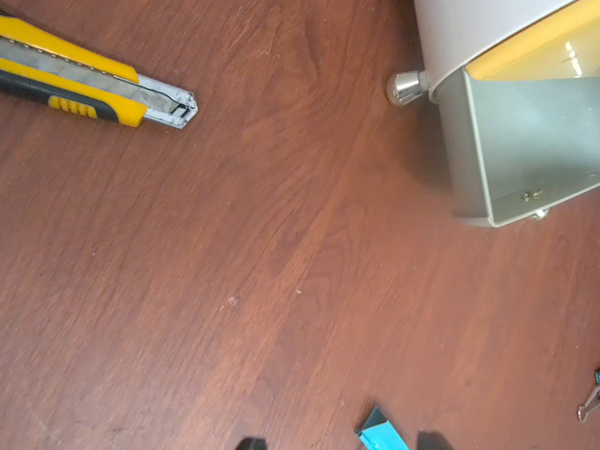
Should the robot shift its gripper right or left to make more space between the gripper and the yellow utility knife seen at 24,65?
Right.
which way vertically in the image should the gripper go to back away from the yellow utility knife seen at 24,65, down or up?
Down.
How should the yellow utility knife seen at 24,65 be displaced, using the camera's left/right, up/down and forward/back directions, so that it sits where the teal folded-metal binder clip seen at 379,437 is? (Unit: inches)
6.6 inches right / 8.4 inches down / 4.4 inches forward.
